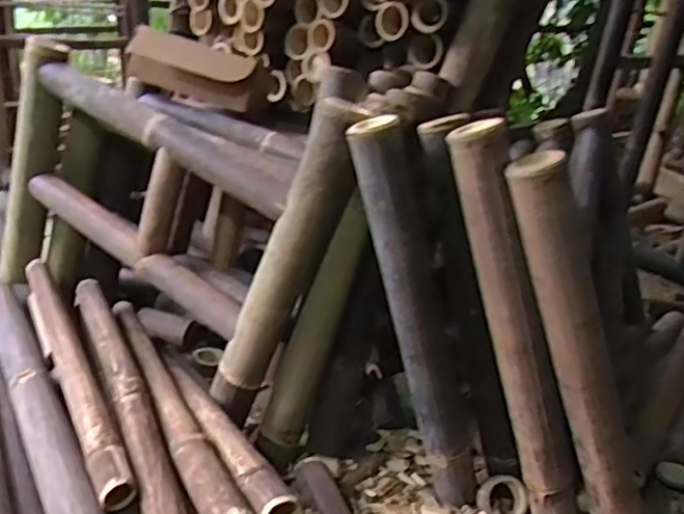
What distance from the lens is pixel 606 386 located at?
822 millimetres

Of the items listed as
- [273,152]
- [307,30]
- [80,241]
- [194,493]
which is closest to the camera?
[194,493]

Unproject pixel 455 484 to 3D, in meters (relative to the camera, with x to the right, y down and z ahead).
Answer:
(0.175, 0.352, 0.965)

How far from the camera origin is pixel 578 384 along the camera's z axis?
82.7 centimetres

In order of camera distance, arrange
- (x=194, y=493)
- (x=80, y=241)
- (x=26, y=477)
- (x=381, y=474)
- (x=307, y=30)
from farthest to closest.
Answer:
1. (x=307, y=30)
2. (x=80, y=241)
3. (x=381, y=474)
4. (x=26, y=477)
5. (x=194, y=493)

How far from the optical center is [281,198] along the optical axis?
91.8 centimetres

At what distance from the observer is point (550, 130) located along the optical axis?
1.317m

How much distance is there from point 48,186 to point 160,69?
0.318m

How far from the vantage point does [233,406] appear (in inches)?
38.66

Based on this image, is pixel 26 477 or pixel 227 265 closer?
pixel 26 477

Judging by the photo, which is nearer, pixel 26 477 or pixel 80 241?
pixel 26 477

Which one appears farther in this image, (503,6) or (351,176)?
(503,6)

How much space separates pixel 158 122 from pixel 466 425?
2.305ft

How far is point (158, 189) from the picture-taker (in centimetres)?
102.4

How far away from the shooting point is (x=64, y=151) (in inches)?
48.55

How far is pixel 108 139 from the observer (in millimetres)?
1253

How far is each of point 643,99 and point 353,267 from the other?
163.7cm

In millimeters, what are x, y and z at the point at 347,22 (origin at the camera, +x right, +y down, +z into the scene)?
(11, -518, 1397)

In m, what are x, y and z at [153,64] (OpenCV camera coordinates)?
(-0.377, -0.383, 1.243)

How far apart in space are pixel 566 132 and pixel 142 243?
86.6 cm

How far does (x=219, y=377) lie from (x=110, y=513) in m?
0.285

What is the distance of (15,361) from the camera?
1005 mm

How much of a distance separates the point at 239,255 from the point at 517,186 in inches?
22.82
